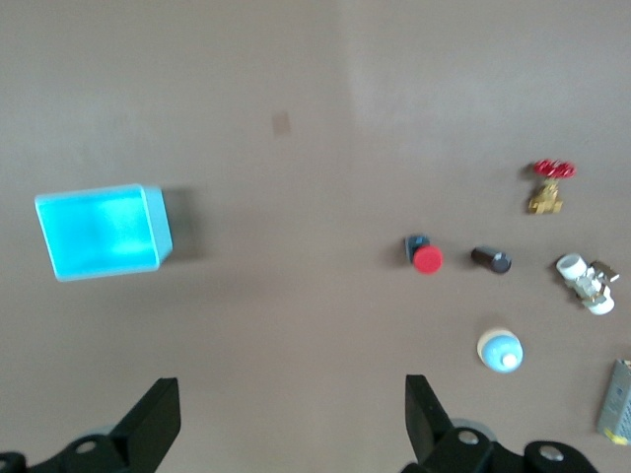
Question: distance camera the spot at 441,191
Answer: 21.8 inches

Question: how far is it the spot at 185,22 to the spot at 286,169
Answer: 9.2 inches

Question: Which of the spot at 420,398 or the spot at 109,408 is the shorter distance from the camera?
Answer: the spot at 420,398

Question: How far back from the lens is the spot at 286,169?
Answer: 21.5 inches

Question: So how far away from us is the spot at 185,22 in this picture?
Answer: 19.8 inches

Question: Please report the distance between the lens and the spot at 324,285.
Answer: 23.1 inches

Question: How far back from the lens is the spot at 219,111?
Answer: 20.8 inches

